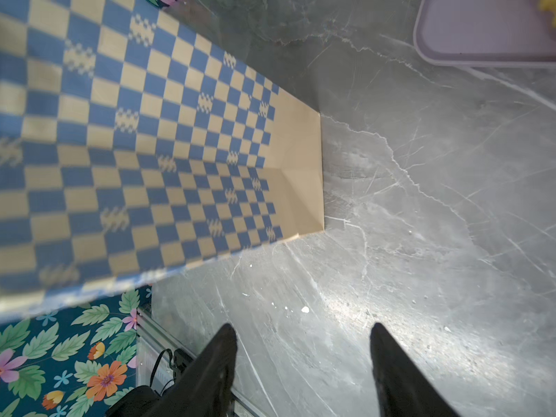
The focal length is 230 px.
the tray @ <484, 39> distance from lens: 193mm
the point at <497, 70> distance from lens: 190mm
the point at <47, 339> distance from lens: 587mm
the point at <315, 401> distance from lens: 338mm
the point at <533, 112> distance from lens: 176mm
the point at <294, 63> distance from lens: 333mm
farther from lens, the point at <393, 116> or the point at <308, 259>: the point at <308, 259>
